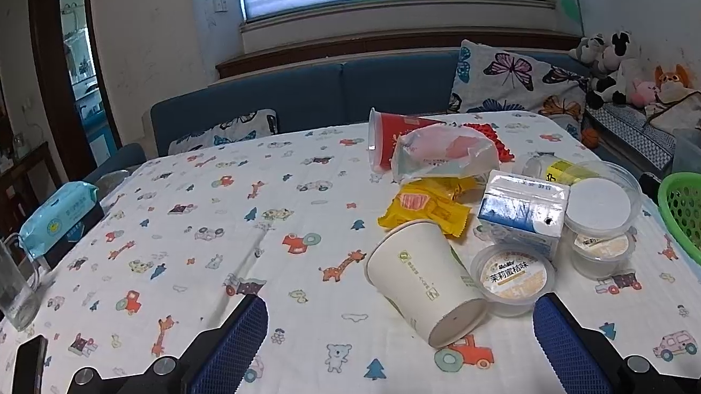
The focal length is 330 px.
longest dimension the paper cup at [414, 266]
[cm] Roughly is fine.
About 10 cm, I think.
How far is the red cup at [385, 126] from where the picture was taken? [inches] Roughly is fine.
It's 18 in away.
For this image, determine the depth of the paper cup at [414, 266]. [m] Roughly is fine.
The depth is 0.24 m.
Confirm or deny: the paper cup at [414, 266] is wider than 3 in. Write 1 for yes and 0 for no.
0
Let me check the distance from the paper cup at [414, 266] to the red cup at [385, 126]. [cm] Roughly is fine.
It's about 27 cm.
